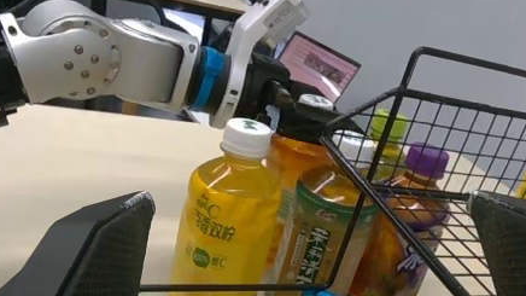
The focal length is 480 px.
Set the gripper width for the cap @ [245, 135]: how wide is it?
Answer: 3.0cm
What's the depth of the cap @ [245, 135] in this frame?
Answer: 29.4cm
